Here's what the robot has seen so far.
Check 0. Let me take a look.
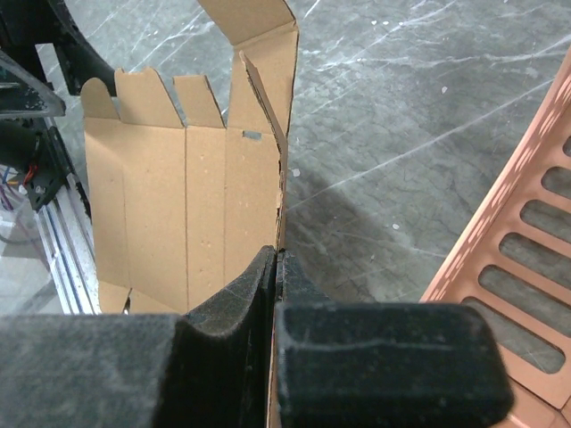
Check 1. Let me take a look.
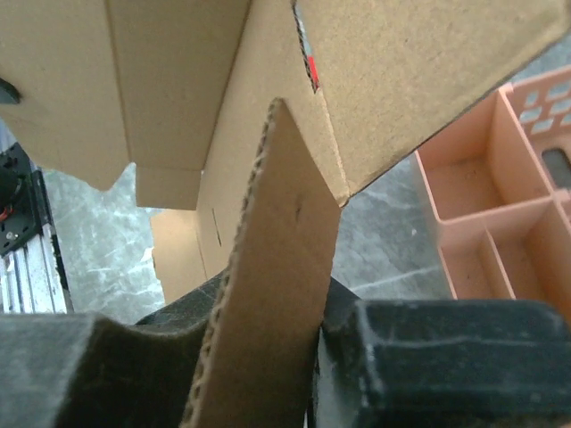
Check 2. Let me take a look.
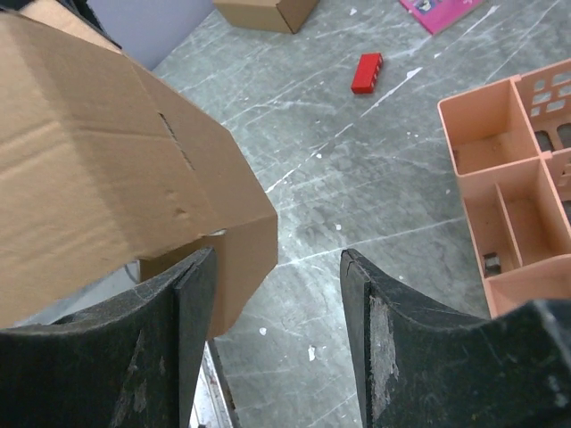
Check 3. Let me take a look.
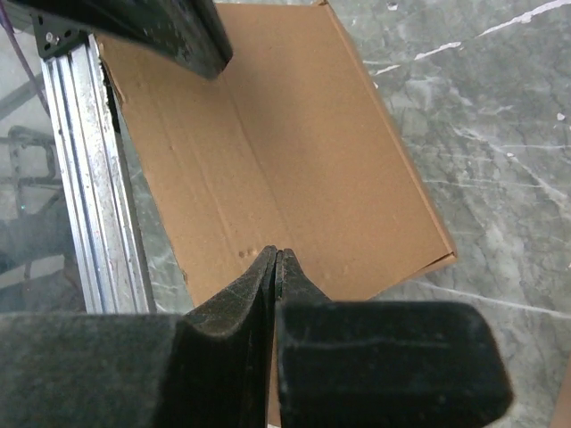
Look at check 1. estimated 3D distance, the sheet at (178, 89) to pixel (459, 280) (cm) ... 23.8
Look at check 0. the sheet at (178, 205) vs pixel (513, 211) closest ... pixel (513, 211)
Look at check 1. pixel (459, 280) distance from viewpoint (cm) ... 26.8
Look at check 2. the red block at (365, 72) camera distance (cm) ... 48.4
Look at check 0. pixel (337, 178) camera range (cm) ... 28.5
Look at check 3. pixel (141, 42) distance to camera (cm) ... 13.4
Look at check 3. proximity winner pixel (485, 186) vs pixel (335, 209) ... pixel (335, 209)
